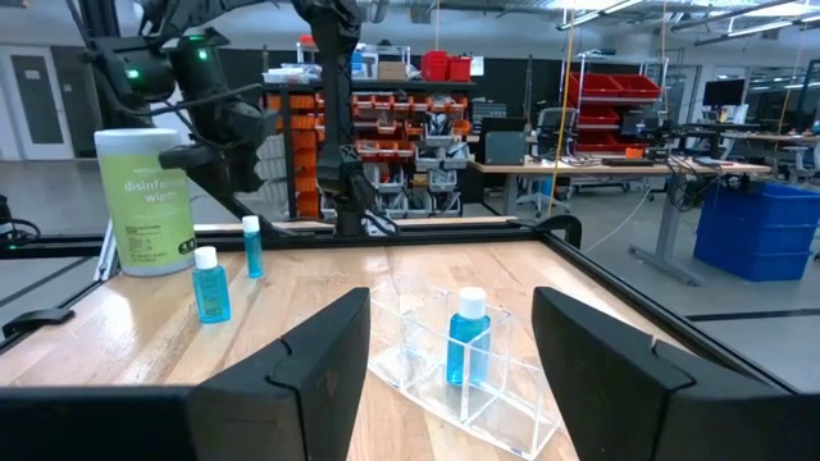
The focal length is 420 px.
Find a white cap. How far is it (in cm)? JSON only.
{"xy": [470, 295], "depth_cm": 35.0}
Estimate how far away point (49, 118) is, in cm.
508.3
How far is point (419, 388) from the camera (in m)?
0.377
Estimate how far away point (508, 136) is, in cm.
236.6
